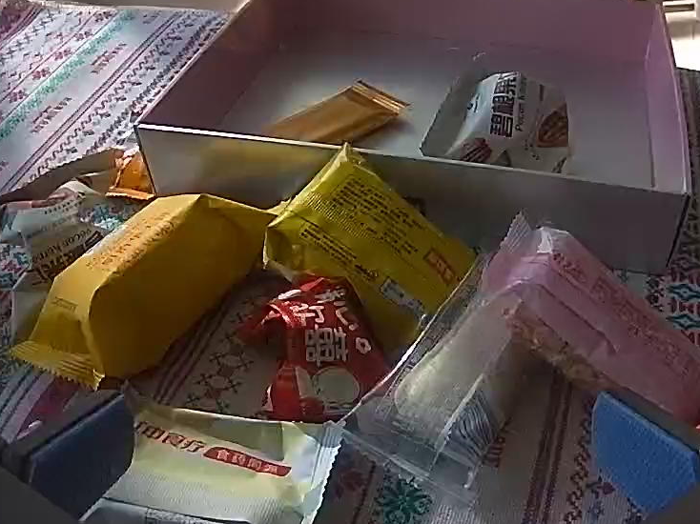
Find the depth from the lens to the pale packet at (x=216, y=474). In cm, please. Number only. 21.8
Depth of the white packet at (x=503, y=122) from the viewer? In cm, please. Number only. 30.3
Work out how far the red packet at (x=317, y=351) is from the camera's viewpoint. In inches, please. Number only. 9.3
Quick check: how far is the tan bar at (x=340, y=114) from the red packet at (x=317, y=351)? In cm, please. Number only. 17.3
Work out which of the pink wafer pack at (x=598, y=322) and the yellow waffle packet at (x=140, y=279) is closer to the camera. pink wafer pack
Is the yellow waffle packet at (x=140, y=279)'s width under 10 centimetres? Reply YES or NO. YES
